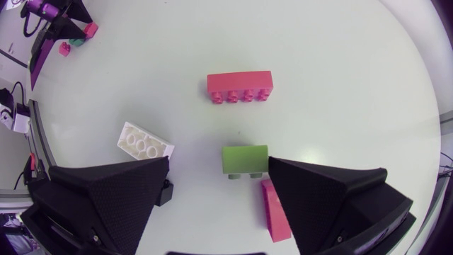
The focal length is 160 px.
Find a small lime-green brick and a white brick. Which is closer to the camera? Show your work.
Small lime-green brick: pixel (246, 159), depth: about 10.6 cm
White brick: pixel (144, 142), depth: about 16.0 cm
Compare the depths: 10.6 < 16.0
Answer: small lime-green brick
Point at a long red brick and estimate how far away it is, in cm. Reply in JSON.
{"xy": [241, 86], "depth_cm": 14.9}
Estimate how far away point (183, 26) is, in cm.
20.8
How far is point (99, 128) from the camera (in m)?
0.19
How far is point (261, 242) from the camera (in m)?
0.14
